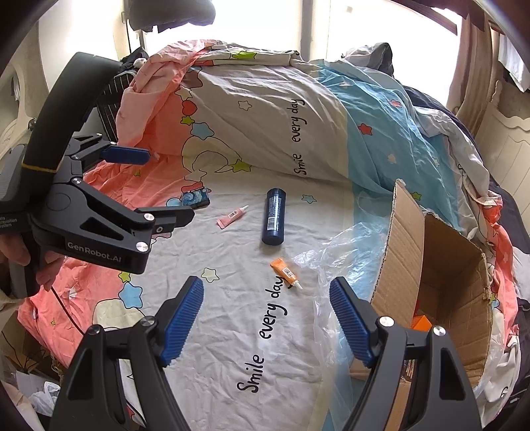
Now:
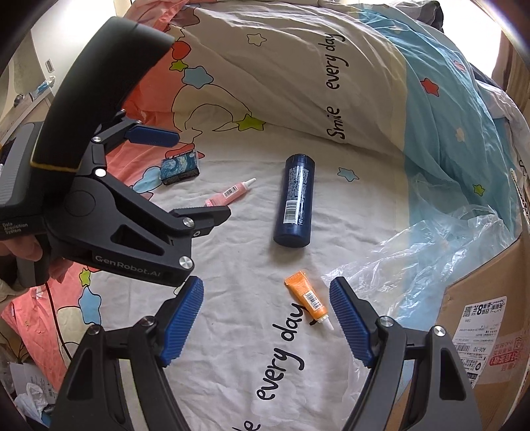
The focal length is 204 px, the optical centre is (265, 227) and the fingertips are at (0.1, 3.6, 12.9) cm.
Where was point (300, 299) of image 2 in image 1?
[281, 273]
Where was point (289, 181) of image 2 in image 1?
[269, 205]
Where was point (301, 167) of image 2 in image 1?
[277, 196]
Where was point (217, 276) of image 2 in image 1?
[229, 264]
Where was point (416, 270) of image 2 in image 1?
[357, 253]
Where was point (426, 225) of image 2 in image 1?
[363, 225]
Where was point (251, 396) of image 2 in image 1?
[256, 335]
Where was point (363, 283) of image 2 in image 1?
[318, 261]
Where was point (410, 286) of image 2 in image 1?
[354, 264]
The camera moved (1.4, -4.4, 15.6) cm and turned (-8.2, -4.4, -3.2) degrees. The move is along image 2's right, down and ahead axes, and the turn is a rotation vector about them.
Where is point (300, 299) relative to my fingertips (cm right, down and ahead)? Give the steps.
Match in image 1: (281, 273)
Lens distortion: too large to triangulate
Estimated depth ≈ 20.3 cm
Right of the camera ≈ 3.7 cm
Down from the camera ≈ 7.7 cm
Offset = (right, down, depth) − fingertips = (3.7, 7.7, 20.3) − (0.1, 3.6, 12.9) = (3.6, 4.1, 7.4) cm
Would the fingertips close on that exact spot? no
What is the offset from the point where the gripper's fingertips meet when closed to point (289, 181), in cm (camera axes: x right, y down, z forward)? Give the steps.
Match in image 1: (269, 205)
Lens distortion: small
Without the rotation = (269, 205) rotated by (8.2, 4.4, 3.2) degrees = (287, 175)
Shift in y = 175 − 181 = -6 px, too small to triangulate
Estimated depth ≈ 25.8 cm
Right of the camera = (x − centre x) × depth / focal length = (289 − 265) × 25.8 / 204 = 3.0 cm
Down from the camera = (y − centre y) × depth / focal length = (181 − 227) × 25.8 / 204 = -5.8 cm
Offset = (right, down, depth) − fingertips = (3.0, -5.8, 25.8) − (0.1, 3.6, 12.9) = (2.9, -9.4, 12.9) cm
Would the fingertips close on that exact spot? no
